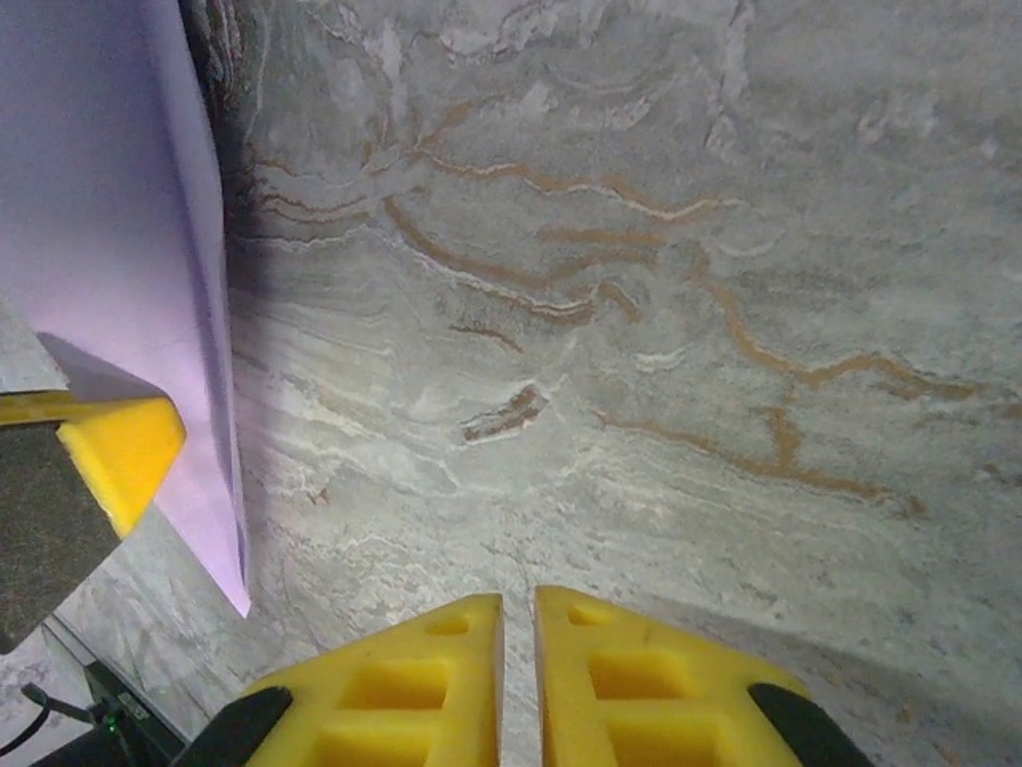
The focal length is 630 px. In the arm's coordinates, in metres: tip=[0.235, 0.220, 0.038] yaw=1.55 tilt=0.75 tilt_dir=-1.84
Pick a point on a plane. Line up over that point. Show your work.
Plane: pixel (112, 240)
Spot straight below the gripper: (612, 553)
Gap right in the image ≈ -0.139 m
Gap up in the image ≈ 0.054 m
Image right, in the arm's axes = (cos(yaw), sin(yaw)) = (cos(1.55), sin(1.55)) = (0.021, 1.000)
Image up, in the arm's axes = (-sin(yaw), cos(yaw)) = (-1.000, 0.021)
Move = gap right * image right + gap up * image up = -0.139 * (0.021, 1.000) + 0.054 * (-1.000, 0.021) = (-0.057, -0.138) m
Goal = tip + move = (0.235, 0.220) + (-0.057, -0.138) = (0.178, 0.082) m
Distance to move = sqrt((-0.057)^2 + (-0.138)^2) = 0.149 m
Lined up to begin with (within 0.02 m)? 0.149 >= 0.02, so no
